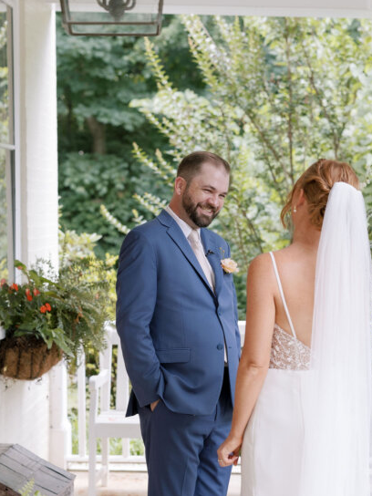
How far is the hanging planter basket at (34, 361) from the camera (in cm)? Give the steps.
Endpoints: (0, 357), (63, 357)
Actual size ≈ 33.2 cm
Size in pixels = 63 − 0 = 63 px
Focal length ≈ 960 px
Depth = focal length × actual size / size in pixels = 960 × 33.2 / 63 = 505.9 cm
